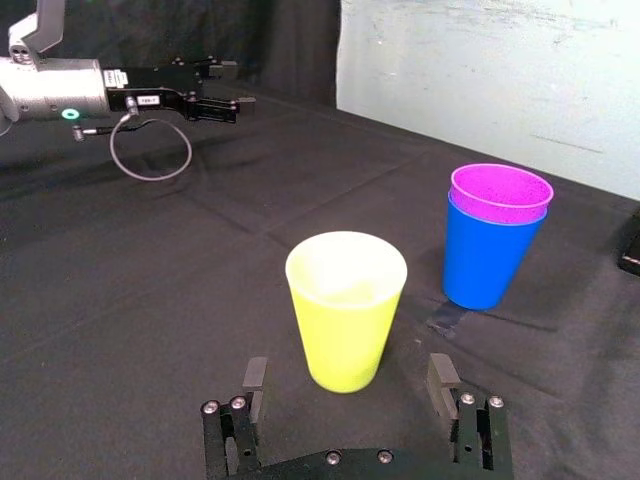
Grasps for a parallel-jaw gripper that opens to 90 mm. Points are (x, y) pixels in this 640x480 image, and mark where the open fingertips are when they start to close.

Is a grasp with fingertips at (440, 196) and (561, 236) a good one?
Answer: Yes

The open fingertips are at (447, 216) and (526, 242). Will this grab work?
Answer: No

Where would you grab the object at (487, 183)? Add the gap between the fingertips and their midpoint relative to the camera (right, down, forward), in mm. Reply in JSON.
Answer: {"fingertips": [[429, 208], [556, 236]], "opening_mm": 85, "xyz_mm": [115, -17, 274]}

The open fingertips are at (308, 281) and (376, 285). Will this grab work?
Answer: No

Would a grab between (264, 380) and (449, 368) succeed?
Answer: No

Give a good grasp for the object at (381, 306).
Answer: [[270, 303], [418, 310]]

